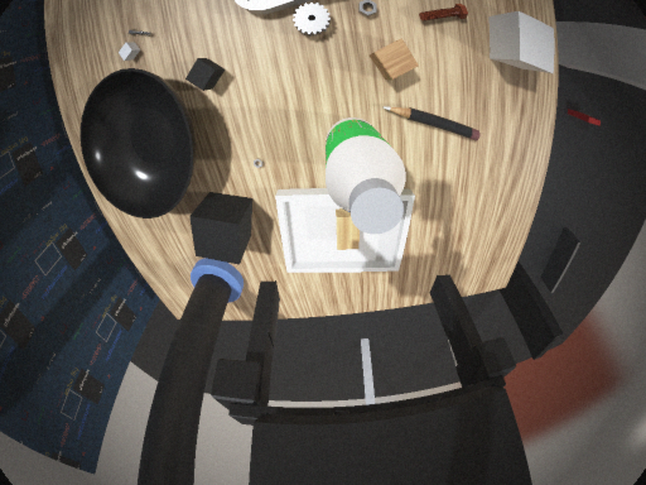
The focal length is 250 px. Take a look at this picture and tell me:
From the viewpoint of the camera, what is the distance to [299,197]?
271 mm

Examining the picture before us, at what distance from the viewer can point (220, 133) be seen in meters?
0.24

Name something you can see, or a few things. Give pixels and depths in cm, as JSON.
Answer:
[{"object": "marker", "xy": [437, 121], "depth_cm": 21.5}, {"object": "tray", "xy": [321, 235], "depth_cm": 32.0}, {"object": "cube", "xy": [222, 226], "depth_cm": 24.6}, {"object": "block", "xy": [346, 231], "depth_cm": 29.2}, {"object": "bottle", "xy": [360, 167], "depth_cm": 14.2}, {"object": "gear", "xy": [312, 13], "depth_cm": 15.2}]

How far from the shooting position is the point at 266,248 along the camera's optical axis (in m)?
0.34

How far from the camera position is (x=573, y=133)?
3.025ft

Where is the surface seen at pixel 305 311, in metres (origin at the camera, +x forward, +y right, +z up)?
(0.427, -0.031, -0.123)

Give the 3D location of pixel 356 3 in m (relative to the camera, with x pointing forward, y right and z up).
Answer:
(0.153, 0.032, 0.228)

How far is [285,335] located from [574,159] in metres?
2.92

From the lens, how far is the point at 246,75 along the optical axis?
0.20 metres

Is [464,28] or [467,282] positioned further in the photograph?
[467,282]

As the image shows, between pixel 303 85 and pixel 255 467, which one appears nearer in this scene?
pixel 255 467

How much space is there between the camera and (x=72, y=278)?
0.29 meters

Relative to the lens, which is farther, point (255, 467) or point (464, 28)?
point (464, 28)

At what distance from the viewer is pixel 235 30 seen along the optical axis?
16.9 cm

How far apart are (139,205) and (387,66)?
12.70 inches

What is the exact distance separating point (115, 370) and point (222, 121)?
543 millimetres

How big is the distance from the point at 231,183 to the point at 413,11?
0.28 metres

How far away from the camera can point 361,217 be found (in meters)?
0.13
